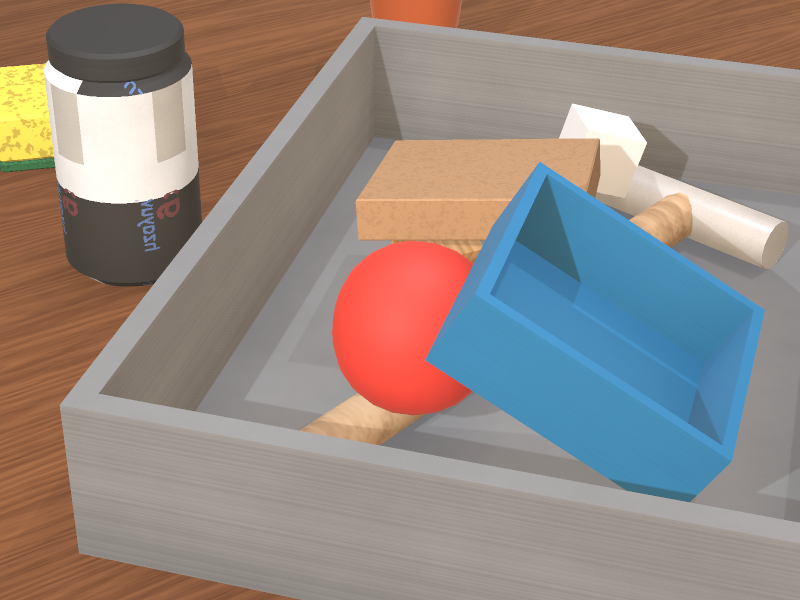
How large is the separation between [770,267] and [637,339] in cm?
18.7

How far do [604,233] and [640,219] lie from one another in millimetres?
164

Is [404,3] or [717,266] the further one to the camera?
[404,3]

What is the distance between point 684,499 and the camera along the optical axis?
595 mm

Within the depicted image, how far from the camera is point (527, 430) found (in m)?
0.701

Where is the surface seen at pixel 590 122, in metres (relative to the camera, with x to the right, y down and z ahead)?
(0.100, -0.093, 0.819)

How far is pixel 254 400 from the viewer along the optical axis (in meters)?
0.718

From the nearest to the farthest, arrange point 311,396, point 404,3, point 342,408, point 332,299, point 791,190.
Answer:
point 342,408, point 311,396, point 332,299, point 791,190, point 404,3

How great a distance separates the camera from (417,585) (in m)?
0.591

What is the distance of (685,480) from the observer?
0.589 meters

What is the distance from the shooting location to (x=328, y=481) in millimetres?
576

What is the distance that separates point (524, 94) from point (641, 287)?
267 mm

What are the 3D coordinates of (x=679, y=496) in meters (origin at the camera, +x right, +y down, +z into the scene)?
(0.107, 0.075, 0.595)

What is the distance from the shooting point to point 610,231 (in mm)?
653

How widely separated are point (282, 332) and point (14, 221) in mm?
191

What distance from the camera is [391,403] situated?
0.644 m

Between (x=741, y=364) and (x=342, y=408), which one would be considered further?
(x=342, y=408)
